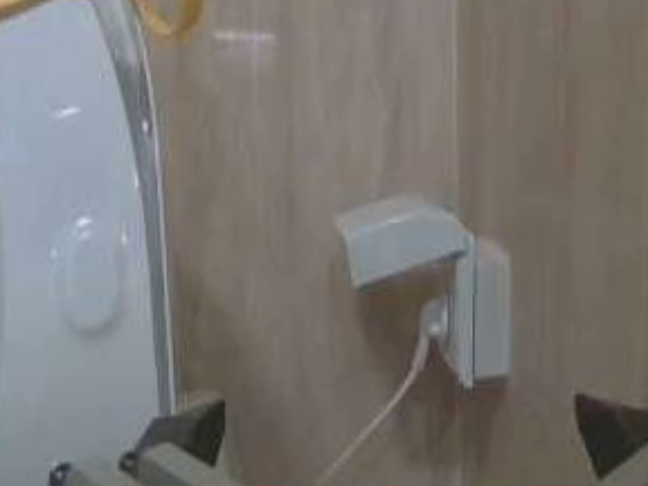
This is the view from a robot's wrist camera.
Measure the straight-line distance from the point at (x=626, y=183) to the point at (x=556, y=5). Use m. 0.167 m
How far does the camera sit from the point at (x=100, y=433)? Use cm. 39.9 cm
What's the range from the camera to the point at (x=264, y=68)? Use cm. 76.4 cm
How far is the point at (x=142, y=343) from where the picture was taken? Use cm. 40.2 cm
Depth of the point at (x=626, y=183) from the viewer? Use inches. 21.9 in
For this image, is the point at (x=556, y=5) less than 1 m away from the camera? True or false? True
